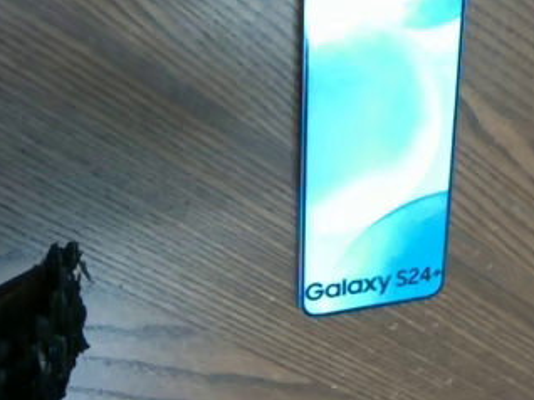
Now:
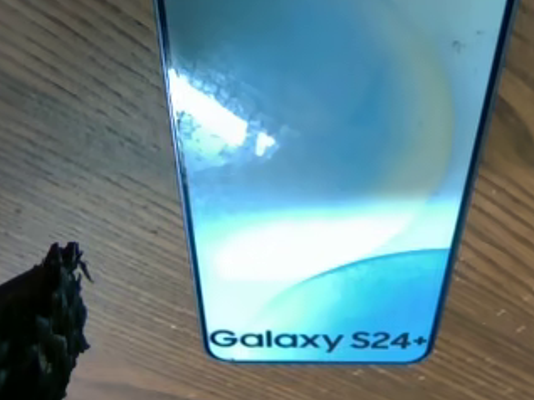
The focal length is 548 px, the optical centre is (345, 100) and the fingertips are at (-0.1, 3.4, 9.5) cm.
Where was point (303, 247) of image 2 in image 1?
[367, 202]
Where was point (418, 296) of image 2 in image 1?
[434, 233]
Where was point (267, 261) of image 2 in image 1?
[347, 216]
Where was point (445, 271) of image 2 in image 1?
[447, 211]
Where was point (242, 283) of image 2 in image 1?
[329, 238]
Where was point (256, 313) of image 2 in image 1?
[336, 264]
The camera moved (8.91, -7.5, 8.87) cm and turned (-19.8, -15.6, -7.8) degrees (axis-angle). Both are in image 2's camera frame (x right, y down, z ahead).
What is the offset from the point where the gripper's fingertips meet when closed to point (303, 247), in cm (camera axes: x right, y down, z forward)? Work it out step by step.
Same point in image 1: (367, 202)
Lens distortion: small
With the camera's turn undone = (367, 202) rotated by (19.8, 15.6, 7.8) degrees = (521, 23)
Parallax in y = 23 - 247 = -224 px
Pixels from centre = 23 - 100 = -77 px
Depth = (focal length * move down - pixels from centre * move ahead) / parallax = (548 * (-7.5) - (-77) * 8.87) / (-224) = (-4110 - (-682.99)) / (-224) = -3427.01 / (-224) = 15.3 cm
Right of the camera = (x - centre x) * depth / focal length = (303 - 345) * 15.3 / 548 = -1.2 cm
Down from the camera = (y - centre y) * depth / focal length = (247 - 100) * 15.3 / 548 = 4.1 cm
Offset = (right, down, depth) - fingertips = (-1.2, 4.1, 15.3) - (-0.1, 3.4, 9.5) = (-1.1, 0.7, 5.8) cm
Between the fingers? no
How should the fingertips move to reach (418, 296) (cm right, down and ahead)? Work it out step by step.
Same point in image 1: (434, 233)
Lens distortion: small
With the camera's turn undone = (434, 233) rotated by (19.8, 15.6, 7.8) degrees = (587, 65)
Parallax in y = 65 - 296 = -231 px
Pixels from centre = 65 - 100 = -35 px
Depth = (focal length * move down - pixels from centre * move ahead) / parallax = (548 * (-7.5) - (-35) * 8.87) / (-231) = (-4110 - (-310.45)) / (-231) = -3799.55 / (-231) = 16.4 cm
Right of the camera = (x - centre x) * depth / focal length = (418 - 345) * 16.4 / 548 = 2.2 cm
Down from the camera = (y - centre y) * depth / focal length = (296 - 100) * 16.4 / 548 = 5.9 cm
Offset = (right, down, depth) - fingertips = (2.2, 5.9, 16.4) - (-0.1, 3.4, 9.5) = (2.3, 2.5, 6.9) cm
Between the fingers? no
